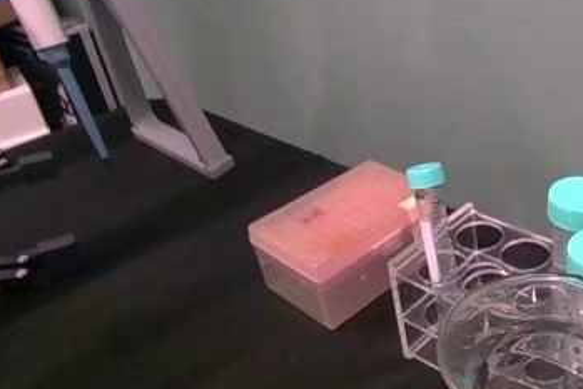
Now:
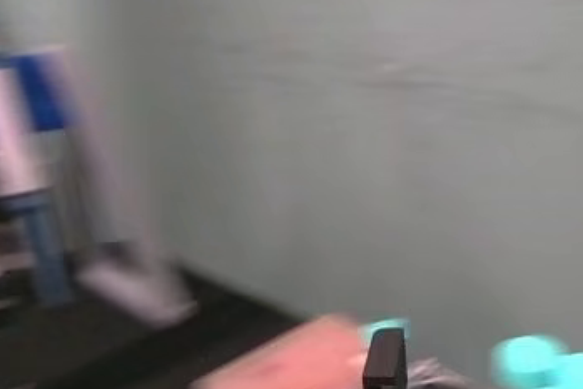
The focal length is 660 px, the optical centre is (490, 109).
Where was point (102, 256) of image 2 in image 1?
[140, 113]
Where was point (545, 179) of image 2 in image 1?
out of view
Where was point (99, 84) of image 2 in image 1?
out of view
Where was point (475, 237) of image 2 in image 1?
[514, 85]
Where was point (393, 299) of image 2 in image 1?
[433, 148]
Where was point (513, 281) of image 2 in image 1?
[554, 127]
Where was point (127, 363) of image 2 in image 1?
[179, 211]
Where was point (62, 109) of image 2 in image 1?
out of view
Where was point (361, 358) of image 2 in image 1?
[407, 201]
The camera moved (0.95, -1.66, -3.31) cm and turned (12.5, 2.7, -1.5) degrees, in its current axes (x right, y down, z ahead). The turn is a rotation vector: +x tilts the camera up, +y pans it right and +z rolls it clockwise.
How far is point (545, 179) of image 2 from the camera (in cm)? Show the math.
In image 1: out of view, so can't triangulate
Depth by eye: about 78.2 cm
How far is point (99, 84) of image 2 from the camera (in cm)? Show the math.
In image 1: out of view, so can't triangulate
Depth by eye: about 142.2 cm
